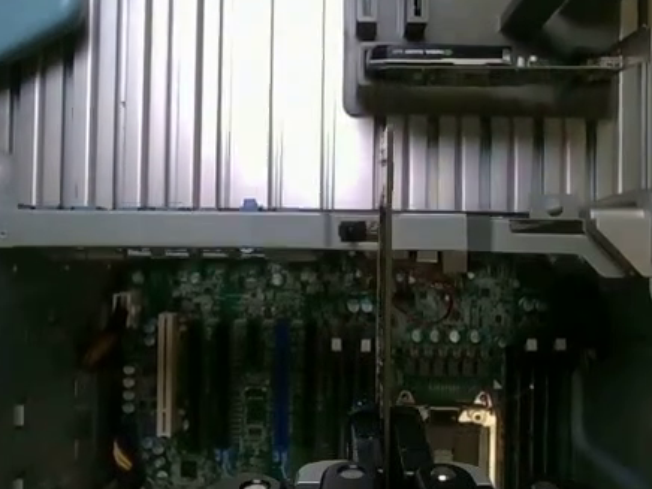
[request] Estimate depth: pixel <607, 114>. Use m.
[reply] 0.444
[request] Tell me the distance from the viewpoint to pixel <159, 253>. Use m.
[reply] 0.335
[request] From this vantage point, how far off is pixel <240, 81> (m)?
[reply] 0.448
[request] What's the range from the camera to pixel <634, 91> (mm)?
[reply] 445
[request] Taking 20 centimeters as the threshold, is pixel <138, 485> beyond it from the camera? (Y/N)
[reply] Y
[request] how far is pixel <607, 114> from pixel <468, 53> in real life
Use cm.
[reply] 14.9
